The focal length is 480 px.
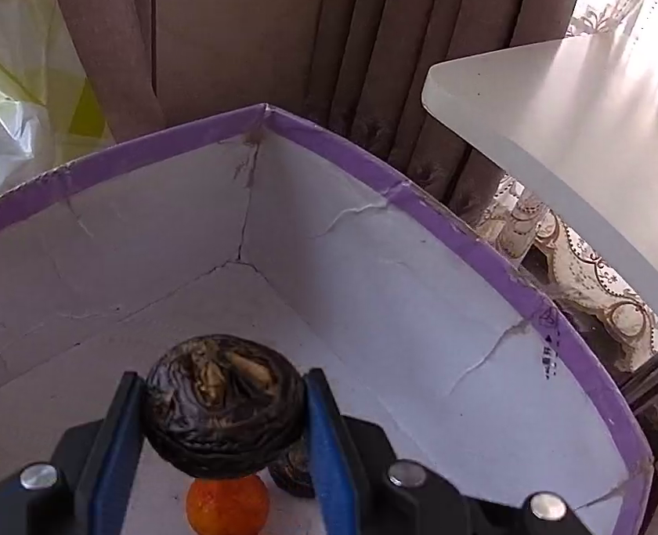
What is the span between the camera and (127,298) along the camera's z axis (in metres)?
0.248

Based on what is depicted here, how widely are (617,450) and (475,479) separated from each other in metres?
0.093

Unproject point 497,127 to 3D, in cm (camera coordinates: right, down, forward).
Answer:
(9.4, -7.4, 24.5)

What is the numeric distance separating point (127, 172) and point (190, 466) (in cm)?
13.4

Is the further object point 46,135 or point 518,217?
point 518,217

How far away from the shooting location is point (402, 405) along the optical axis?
25.6 centimetres

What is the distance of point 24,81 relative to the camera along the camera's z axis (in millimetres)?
251

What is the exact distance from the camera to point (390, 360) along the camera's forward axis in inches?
9.96

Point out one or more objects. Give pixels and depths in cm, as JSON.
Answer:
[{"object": "dark wrinkled fruit", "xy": [224, 406], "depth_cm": 10.3}, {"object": "white table", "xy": [580, 128], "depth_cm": 28.5}]

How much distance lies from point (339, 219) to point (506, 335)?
0.318ft

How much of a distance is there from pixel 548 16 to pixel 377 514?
23.67 inches

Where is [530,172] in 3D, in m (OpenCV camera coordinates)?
(0.109, -0.049, 0.238)

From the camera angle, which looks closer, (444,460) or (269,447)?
(269,447)

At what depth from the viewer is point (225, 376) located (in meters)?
0.106

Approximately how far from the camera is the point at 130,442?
9.3 centimetres

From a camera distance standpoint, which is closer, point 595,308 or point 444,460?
point 444,460

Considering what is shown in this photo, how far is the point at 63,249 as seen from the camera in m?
0.189

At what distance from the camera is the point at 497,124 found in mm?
248
